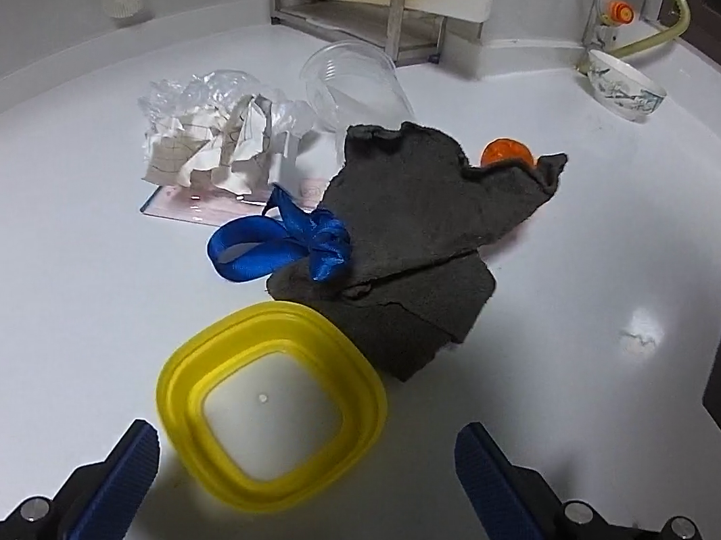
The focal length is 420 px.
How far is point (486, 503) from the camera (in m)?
0.085
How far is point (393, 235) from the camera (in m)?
0.163
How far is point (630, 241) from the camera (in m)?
0.223
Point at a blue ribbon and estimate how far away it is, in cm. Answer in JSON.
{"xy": [281, 250], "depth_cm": 18.2}
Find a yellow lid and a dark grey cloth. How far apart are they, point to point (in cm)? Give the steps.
Yellow lid: pixel (271, 443), depth ~ 14.6 cm
Dark grey cloth: pixel (416, 240), depth ~ 16.0 cm
Difference in the image plane ~ 9.5 cm
Depth difference = 16.0 - 14.6 = 1.4 cm
Straight-line distance = sqrt(difference in the image plane**2 + depth difference**2) = sqrt(9.5**2 + 1.4**2) = 9.6 cm
